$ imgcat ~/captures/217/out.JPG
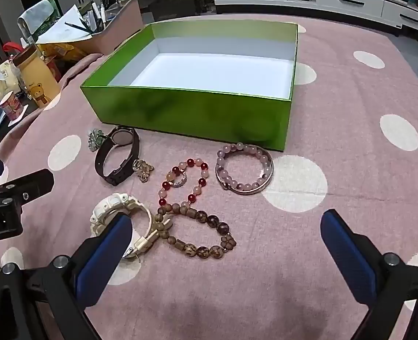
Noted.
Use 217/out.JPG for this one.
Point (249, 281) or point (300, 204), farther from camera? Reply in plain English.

Given point (249, 281) and point (300, 204), the farther one from the lens is point (300, 204).

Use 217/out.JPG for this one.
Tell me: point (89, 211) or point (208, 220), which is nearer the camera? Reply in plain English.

Weighing point (89, 211) against point (208, 220) for camera distance, the nearer is point (208, 220).

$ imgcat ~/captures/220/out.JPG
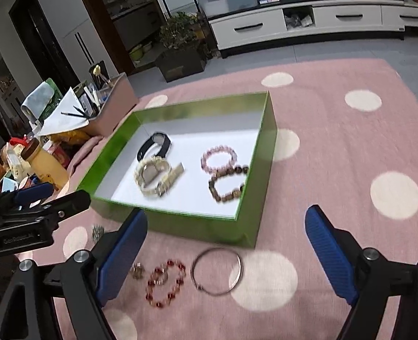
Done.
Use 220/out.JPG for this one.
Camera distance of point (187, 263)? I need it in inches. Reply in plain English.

The depth of point (187, 263) is 10.2 inches.

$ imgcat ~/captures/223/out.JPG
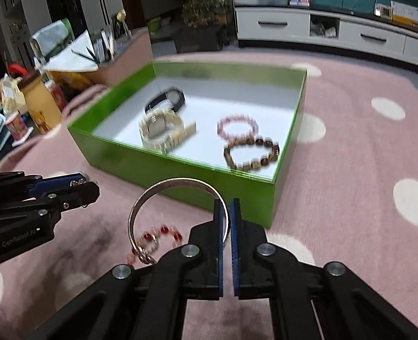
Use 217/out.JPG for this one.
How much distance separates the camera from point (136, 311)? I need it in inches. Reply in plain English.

The range from the camera to point (136, 311) is 6.9 inches.

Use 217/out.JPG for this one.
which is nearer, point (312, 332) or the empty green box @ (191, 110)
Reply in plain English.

Looking at point (312, 332) and the empty green box @ (191, 110), the camera sits closer to point (312, 332).

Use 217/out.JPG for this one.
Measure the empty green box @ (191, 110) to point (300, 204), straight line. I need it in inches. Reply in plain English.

The distance from the empty green box @ (191, 110) to point (300, 204) is 5.9 inches.

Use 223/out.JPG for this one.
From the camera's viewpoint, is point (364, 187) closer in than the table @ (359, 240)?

No.

